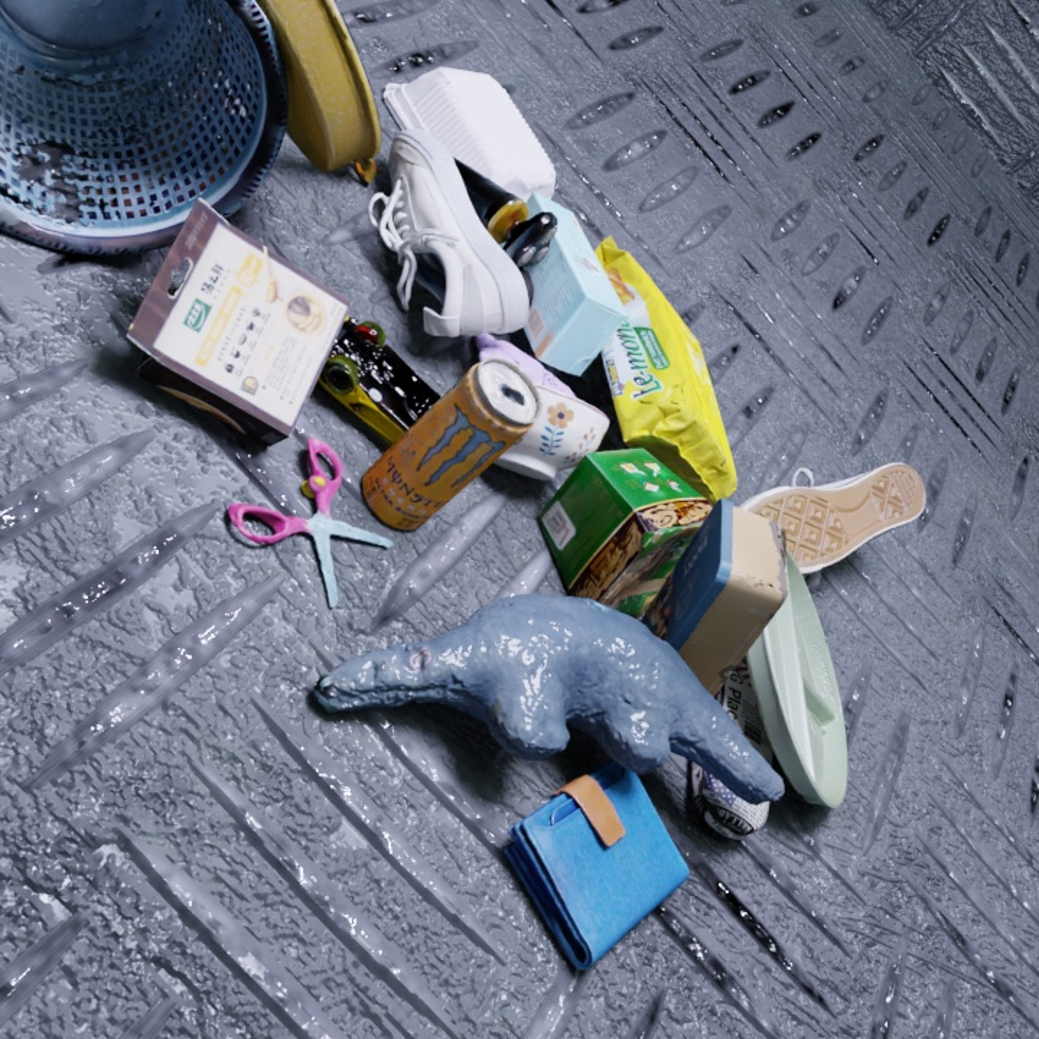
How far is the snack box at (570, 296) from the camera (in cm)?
119.2
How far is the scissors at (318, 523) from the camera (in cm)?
90.5
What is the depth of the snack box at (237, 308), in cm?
89.3
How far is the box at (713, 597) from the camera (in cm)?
101.6
